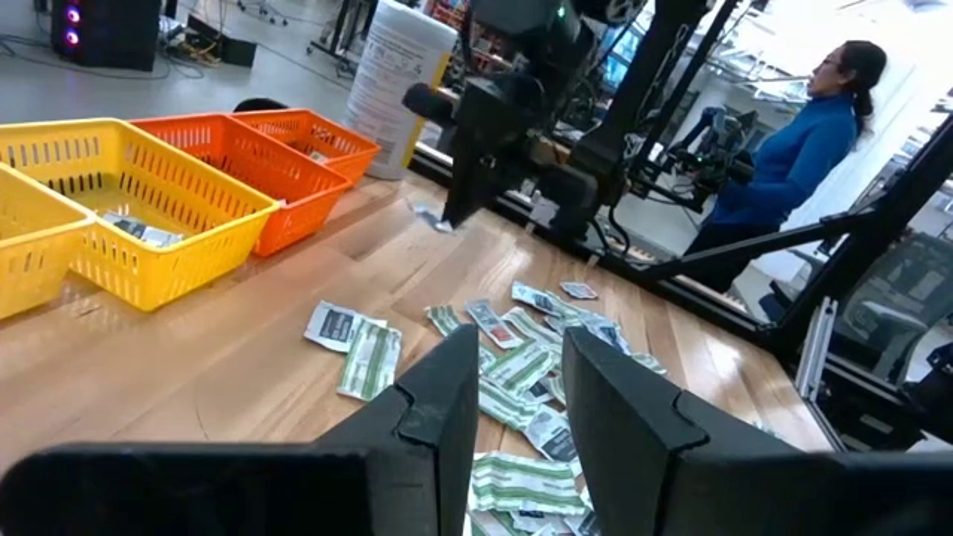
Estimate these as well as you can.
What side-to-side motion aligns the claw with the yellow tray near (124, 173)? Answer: 293 millimetres left
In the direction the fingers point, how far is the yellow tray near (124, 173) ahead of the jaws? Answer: 285 millimetres
